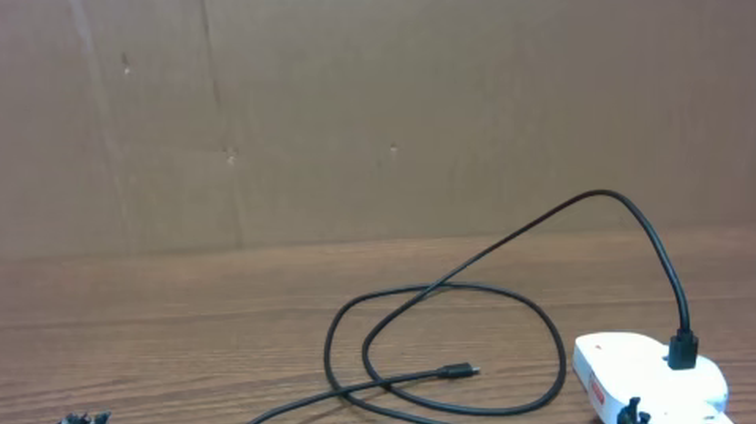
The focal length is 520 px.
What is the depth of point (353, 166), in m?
0.61
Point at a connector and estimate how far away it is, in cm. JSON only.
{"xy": [684, 348], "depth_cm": 29.0}
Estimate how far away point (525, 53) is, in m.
0.55
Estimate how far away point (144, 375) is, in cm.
42.3
